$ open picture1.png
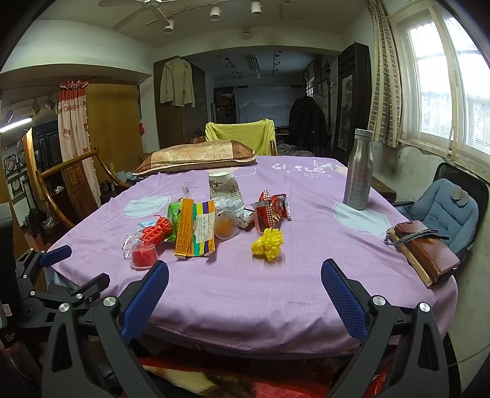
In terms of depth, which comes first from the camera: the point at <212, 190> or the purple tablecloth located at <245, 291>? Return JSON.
{"value": "purple tablecloth located at <245, 291>"}
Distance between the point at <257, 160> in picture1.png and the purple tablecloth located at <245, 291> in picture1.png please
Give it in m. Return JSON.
{"value_m": 0.783}
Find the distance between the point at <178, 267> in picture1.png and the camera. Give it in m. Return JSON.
{"value_m": 0.278}
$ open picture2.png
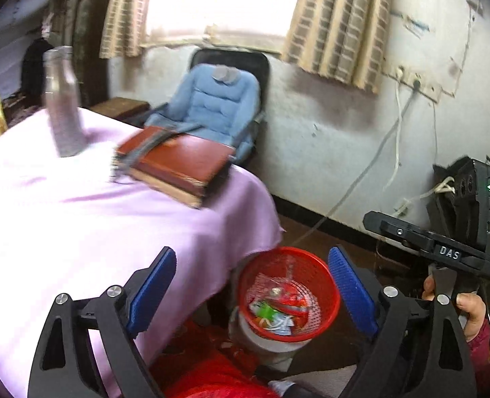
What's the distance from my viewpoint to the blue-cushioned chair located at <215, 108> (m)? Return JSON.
{"value_m": 0.964}
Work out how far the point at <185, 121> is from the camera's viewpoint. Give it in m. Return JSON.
{"value_m": 1.042}
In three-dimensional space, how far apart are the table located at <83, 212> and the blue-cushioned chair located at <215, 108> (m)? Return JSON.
{"value_m": 0.897}
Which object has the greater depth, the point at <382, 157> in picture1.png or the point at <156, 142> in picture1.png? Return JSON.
{"value": "point at <156, 142> in picture1.png"}
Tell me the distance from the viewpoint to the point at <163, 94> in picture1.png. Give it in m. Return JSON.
{"value_m": 2.087}
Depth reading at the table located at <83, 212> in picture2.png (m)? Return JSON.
{"value_m": 0.204}
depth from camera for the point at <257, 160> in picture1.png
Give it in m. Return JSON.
{"value_m": 0.933}
